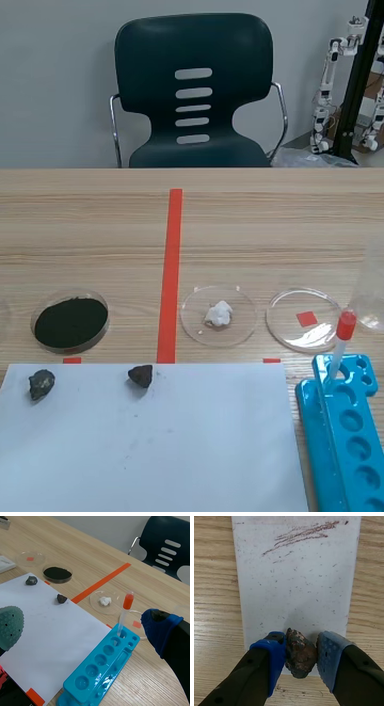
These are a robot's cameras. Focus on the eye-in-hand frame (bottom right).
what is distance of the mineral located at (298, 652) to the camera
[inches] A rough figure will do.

5 in.

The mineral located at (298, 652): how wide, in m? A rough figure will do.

Best guess: 0.02 m.

